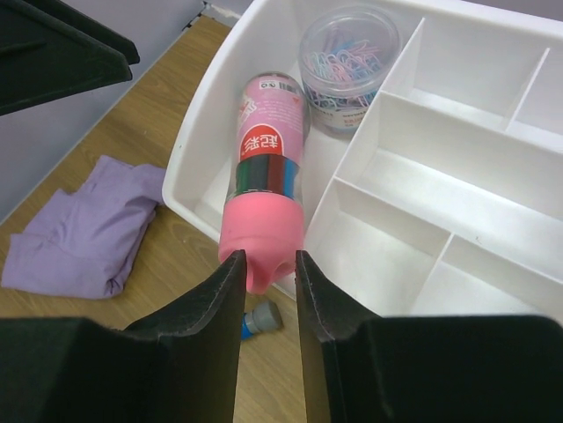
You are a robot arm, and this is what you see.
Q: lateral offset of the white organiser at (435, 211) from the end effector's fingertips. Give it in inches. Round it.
right by 4 in
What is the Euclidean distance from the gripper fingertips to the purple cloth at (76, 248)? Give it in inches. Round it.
16 in
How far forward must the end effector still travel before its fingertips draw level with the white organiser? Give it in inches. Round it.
2 in
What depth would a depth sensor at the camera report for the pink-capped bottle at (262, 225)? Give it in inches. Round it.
6 in
